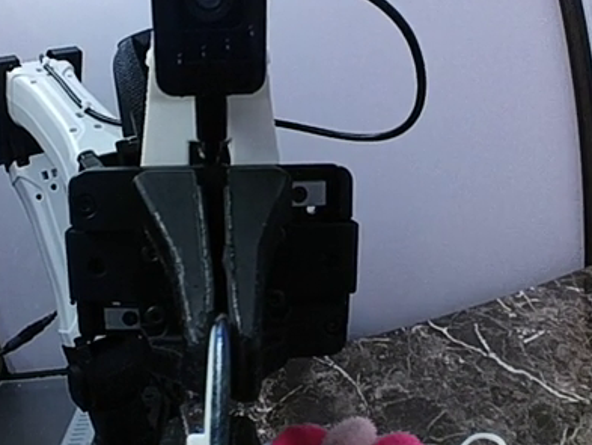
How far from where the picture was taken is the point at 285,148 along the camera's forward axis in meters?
0.703

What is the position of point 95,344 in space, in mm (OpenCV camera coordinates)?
(-192, 123, 469)

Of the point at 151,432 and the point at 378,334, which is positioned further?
the point at 378,334

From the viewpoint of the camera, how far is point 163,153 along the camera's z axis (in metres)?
0.178

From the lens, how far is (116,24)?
629 mm

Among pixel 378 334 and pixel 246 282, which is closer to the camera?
pixel 246 282

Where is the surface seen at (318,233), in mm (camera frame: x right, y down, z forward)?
(8, 4, 180)

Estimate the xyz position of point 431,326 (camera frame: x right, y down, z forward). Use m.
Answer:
(0.196, 0.149, 0.719)

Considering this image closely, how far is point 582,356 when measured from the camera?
0.551 metres

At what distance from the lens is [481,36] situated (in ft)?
2.361

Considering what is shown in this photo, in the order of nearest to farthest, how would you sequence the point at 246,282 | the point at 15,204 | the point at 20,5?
1. the point at 246,282
2. the point at 20,5
3. the point at 15,204

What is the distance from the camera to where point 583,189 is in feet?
2.647

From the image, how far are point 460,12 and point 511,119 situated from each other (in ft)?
0.598

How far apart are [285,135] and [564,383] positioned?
1.563 ft

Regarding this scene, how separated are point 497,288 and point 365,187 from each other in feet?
0.961

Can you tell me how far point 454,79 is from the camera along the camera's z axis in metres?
0.725

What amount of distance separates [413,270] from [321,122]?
26.3cm

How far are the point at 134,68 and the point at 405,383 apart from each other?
1.618 feet

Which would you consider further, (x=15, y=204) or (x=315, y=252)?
(x=15, y=204)

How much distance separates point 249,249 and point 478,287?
75.0 cm

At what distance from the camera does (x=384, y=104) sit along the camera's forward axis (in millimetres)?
714

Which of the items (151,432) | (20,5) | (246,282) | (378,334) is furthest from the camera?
(378,334)

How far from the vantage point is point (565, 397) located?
0.491m
